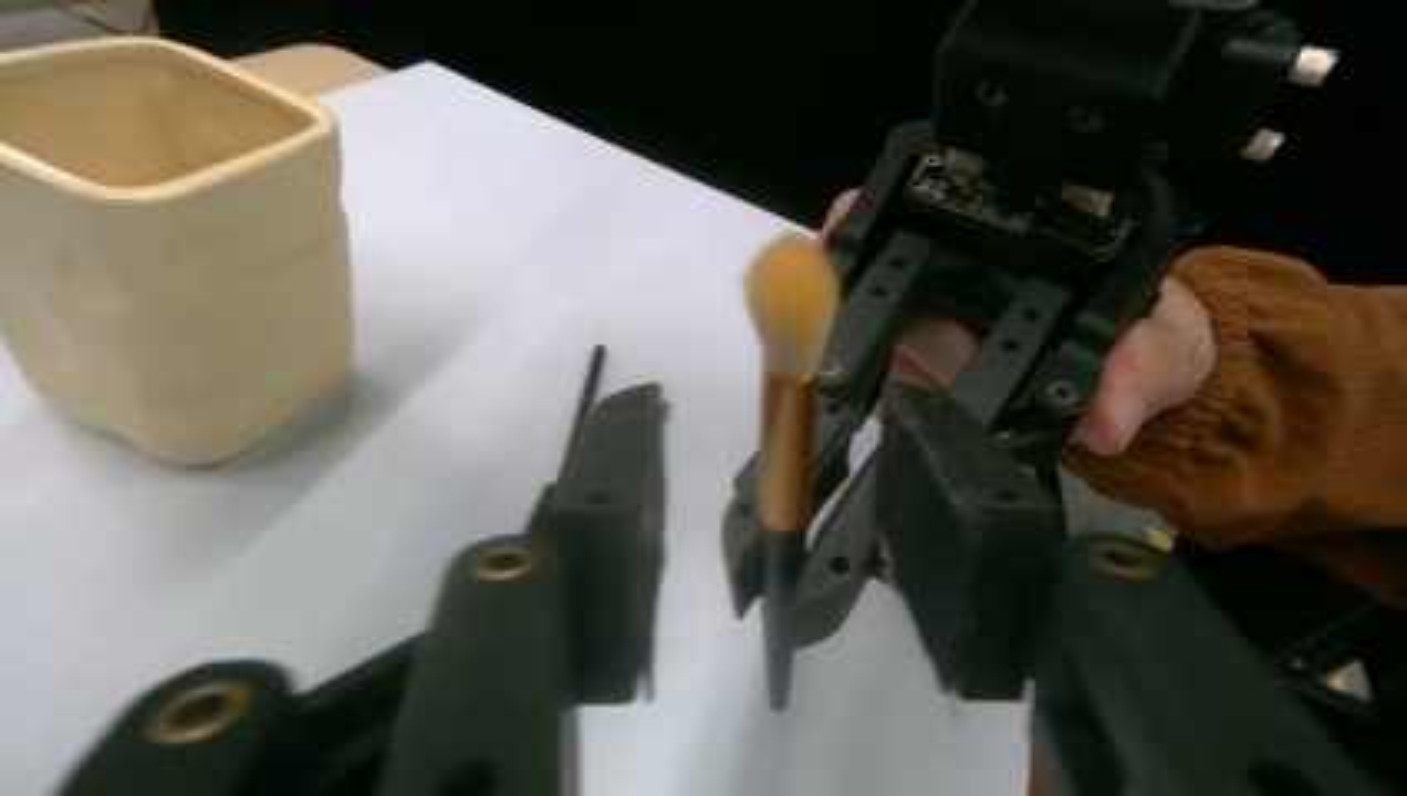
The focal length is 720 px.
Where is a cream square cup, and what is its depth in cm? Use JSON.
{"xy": [177, 253], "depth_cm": 19.2}
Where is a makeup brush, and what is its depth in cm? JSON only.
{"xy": [794, 283], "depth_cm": 6.6}
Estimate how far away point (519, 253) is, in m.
0.393
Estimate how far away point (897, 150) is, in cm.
18.1
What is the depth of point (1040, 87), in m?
0.144
